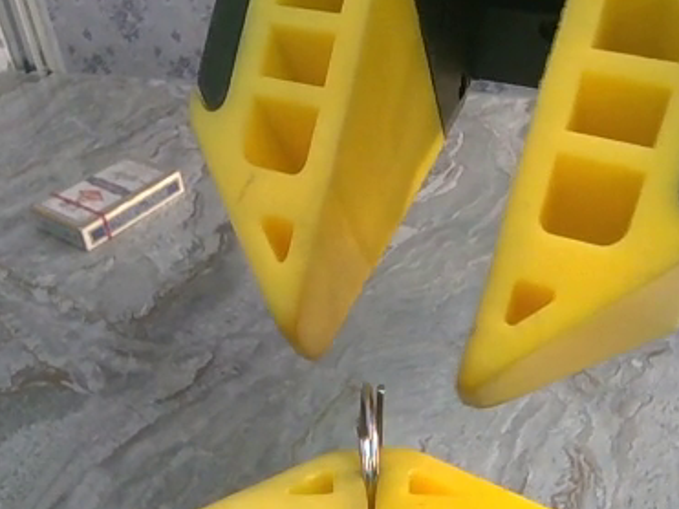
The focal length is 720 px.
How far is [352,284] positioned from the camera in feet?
0.381

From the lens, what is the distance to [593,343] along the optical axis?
90 millimetres

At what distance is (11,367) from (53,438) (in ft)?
0.215

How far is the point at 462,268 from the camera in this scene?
0.432m

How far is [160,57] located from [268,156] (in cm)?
76.9

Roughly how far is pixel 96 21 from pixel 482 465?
2.317 feet

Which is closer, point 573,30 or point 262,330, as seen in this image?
point 573,30

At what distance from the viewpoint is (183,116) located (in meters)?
0.643

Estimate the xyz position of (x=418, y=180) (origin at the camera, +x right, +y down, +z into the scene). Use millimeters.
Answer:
(15, -14, 138)

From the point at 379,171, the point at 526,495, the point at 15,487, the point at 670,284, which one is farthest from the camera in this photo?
the point at 15,487

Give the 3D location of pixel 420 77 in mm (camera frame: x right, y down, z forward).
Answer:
(14, -31, 126)

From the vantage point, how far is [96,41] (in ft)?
2.741

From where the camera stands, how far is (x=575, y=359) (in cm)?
9.2

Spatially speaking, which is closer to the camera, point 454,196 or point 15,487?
point 15,487

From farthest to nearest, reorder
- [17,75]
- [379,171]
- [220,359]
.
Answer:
[17,75] > [220,359] > [379,171]

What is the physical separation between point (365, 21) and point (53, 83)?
0.720 meters

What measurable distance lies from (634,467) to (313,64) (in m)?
0.269

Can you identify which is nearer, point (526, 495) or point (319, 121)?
point (319, 121)

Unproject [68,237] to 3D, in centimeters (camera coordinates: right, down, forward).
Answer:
(-18.1, -1.2, 48.4)

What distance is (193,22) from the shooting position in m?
0.781

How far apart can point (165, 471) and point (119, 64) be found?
635mm

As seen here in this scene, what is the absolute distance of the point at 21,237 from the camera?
500mm

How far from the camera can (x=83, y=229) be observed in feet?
1.546
